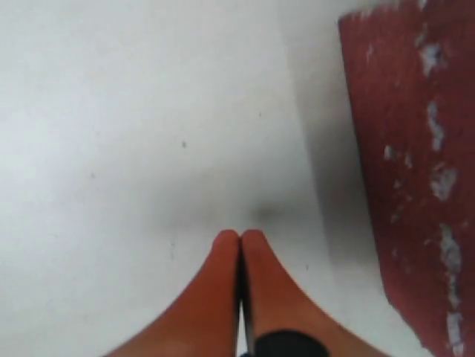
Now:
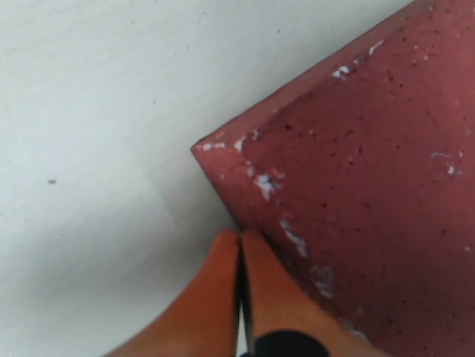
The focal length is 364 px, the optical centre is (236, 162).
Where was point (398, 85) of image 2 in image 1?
out of view
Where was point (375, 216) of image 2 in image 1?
out of view
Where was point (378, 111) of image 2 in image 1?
out of view
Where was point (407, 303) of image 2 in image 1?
out of view
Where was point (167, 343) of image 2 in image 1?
on the gripper
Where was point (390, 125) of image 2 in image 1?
out of view
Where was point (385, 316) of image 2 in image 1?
out of view
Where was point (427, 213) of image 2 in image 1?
out of view
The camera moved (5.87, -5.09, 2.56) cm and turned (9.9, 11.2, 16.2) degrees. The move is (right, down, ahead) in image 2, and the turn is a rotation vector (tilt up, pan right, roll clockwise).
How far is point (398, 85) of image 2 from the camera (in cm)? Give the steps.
In image 1: out of view, so can't triangulate
Estimated depth: about 11.2 cm
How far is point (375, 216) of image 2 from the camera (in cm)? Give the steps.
In image 1: out of view, so can't triangulate
Estimated depth: about 10.7 cm
